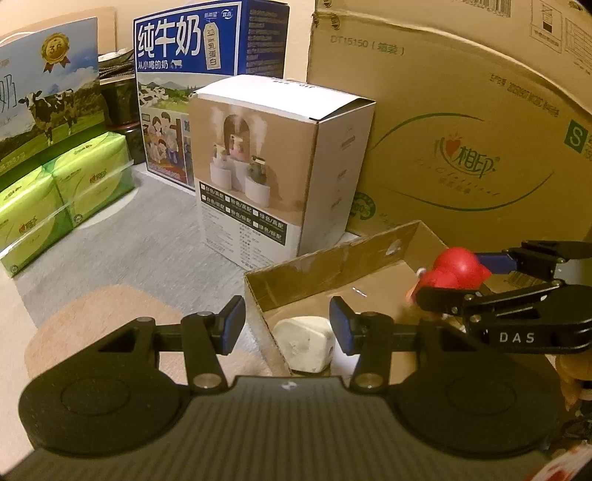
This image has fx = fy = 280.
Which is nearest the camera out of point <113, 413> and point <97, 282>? point <113, 413>
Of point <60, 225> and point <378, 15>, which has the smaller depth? point <378, 15>
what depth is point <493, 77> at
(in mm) 173 millimeters
